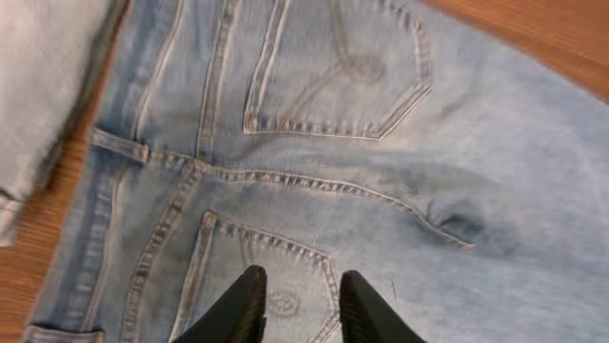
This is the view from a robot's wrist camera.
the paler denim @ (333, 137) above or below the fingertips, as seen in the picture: above
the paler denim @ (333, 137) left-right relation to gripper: right
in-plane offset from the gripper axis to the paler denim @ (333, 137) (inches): right by 1.0 and down by 0.9
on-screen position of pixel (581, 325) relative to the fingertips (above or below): below
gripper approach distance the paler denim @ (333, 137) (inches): 7.6
